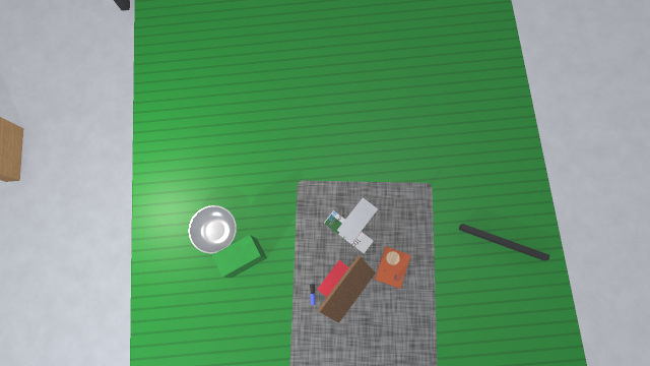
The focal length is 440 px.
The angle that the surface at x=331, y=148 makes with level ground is 0 degrees.
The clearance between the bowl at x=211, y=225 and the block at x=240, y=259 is 0.9cm.
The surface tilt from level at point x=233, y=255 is 0 degrees.
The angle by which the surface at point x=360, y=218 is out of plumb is 82 degrees.
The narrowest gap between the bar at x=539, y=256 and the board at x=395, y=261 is 12.4cm.
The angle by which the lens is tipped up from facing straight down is 13 degrees.
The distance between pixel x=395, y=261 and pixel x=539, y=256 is 30.8cm.
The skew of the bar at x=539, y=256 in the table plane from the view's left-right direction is 21 degrees.
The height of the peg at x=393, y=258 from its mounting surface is 0.8cm.
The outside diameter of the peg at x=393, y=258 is 2.9cm.
